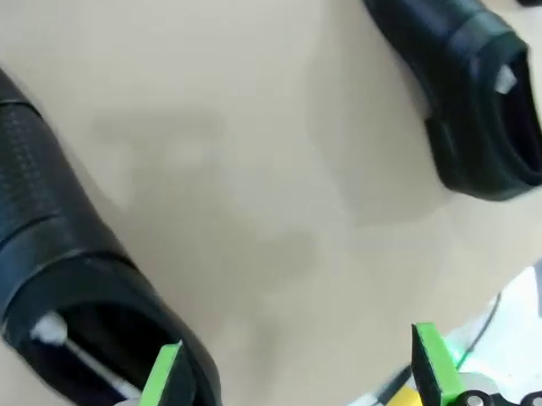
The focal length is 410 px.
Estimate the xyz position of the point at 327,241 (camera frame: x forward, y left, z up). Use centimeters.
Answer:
(29.8, -4.1, -2.8)

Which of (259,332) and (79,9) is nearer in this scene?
(79,9)

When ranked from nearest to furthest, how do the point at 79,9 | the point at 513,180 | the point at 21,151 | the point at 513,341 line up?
the point at 21,151 < the point at 79,9 < the point at 513,180 < the point at 513,341

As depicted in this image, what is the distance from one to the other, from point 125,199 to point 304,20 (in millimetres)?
178

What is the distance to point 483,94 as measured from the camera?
25.0cm

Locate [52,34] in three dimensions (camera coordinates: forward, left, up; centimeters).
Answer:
(22.0, 14.1, 10.9)

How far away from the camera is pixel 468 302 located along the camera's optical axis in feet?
1.18

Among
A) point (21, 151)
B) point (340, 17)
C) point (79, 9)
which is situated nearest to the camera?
point (21, 151)

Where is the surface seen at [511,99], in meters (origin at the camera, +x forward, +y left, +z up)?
(0.280, -0.190, 0.086)

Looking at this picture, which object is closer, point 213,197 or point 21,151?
point 21,151

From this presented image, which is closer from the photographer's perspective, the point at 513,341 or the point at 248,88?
the point at 248,88

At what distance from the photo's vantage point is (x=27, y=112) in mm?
191

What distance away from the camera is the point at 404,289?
12.93 inches

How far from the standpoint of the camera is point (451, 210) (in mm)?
342

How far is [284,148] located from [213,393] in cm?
16.8

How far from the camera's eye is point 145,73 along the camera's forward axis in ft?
0.80

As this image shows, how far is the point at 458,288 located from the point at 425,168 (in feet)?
0.40

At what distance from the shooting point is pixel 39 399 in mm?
229

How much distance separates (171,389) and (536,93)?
18.31 inches

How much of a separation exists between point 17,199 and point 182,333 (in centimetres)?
10.0

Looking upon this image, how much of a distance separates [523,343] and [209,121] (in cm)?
50.3

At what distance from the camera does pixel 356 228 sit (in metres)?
0.31

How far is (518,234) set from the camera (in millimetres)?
383
